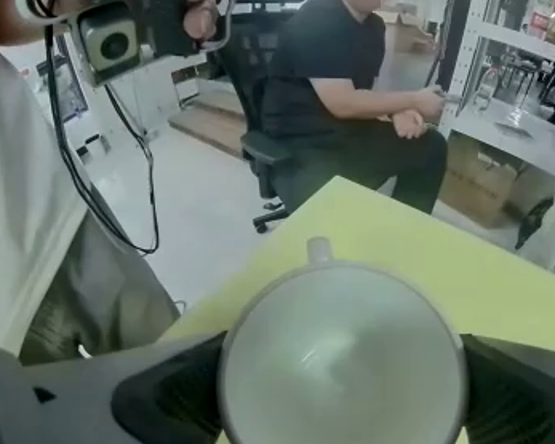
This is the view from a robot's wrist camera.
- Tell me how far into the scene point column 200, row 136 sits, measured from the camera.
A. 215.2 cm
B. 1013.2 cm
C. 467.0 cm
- A.
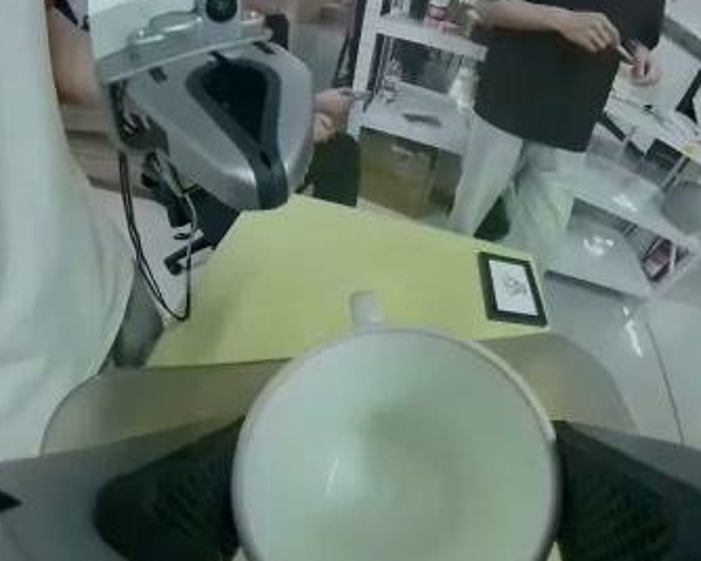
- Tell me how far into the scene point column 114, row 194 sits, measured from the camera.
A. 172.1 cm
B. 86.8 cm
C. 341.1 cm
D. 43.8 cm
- A.
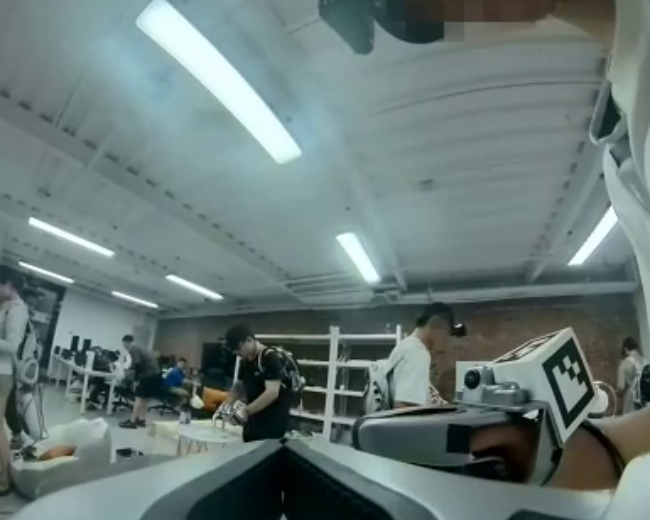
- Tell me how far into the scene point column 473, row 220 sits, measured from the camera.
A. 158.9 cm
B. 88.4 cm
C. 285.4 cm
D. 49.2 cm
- C.
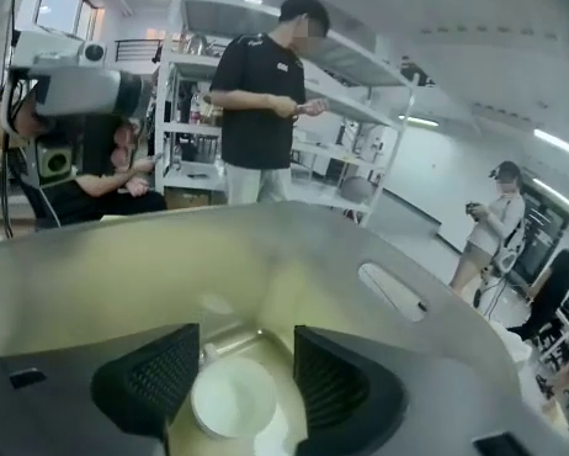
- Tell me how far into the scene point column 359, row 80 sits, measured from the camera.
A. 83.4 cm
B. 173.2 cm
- B.
